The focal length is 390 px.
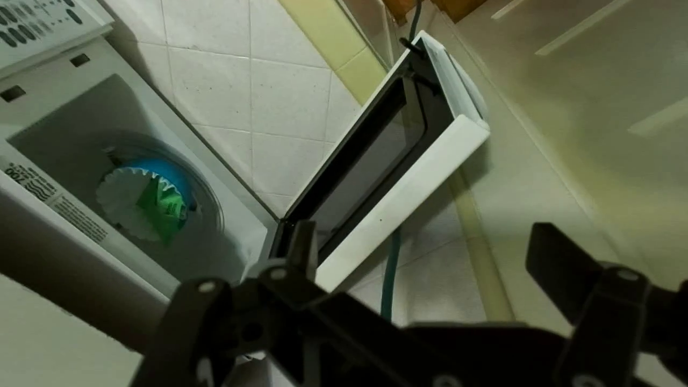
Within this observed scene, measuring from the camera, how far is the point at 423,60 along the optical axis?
450mm

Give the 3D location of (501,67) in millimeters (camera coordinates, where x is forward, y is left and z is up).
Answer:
(724, -285, 235)

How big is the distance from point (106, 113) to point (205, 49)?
0.156m

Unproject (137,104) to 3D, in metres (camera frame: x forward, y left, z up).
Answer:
(0.526, 0.278, 0.121)

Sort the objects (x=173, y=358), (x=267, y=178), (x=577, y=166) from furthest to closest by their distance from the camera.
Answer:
1. (x=267, y=178)
2. (x=577, y=166)
3. (x=173, y=358)

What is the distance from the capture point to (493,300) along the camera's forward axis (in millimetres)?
351

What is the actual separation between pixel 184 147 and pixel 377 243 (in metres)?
0.348

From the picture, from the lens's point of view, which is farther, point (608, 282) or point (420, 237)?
point (420, 237)

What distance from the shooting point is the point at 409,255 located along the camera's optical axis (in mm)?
468

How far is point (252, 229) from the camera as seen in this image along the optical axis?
24.93 inches

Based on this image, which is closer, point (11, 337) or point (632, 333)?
point (632, 333)

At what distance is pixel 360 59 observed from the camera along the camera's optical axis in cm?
49.6

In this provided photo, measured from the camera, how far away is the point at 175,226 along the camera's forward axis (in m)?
0.558

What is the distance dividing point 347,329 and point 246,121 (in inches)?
20.49

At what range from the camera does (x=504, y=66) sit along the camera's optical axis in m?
0.719

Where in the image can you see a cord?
(390, 274)

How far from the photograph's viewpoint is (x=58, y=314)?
31.5cm

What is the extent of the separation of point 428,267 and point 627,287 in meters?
0.329
